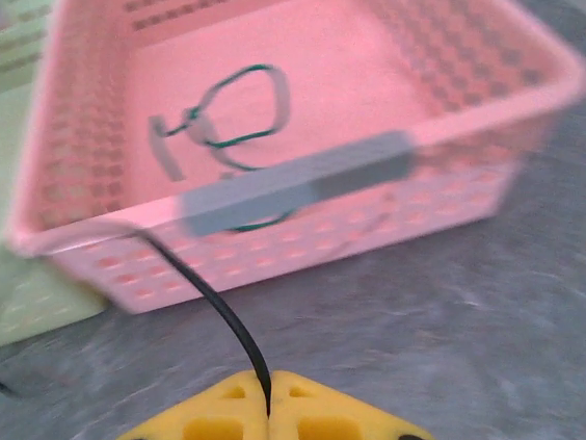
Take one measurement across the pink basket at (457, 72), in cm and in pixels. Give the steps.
Physical size: about 20.2 cm
Edges: (24, 151), (526, 151)
Size in pixels = 526 - 24 = 502 px
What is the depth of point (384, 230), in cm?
18.7
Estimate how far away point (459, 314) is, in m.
0.180
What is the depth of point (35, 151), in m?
0.172
